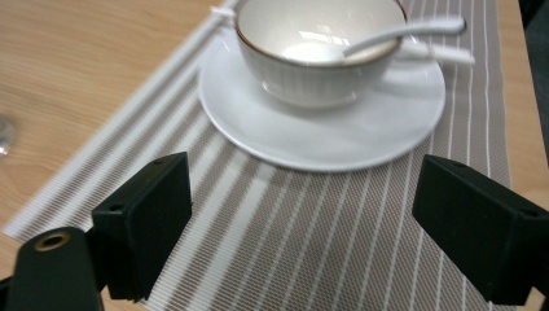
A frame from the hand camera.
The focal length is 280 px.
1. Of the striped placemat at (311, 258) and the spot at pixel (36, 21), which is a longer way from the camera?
spot at pixel (36, 21)
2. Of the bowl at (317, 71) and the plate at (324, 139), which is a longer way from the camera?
plate
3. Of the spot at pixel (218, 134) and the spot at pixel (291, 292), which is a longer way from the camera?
spot at pixel (218, 134)
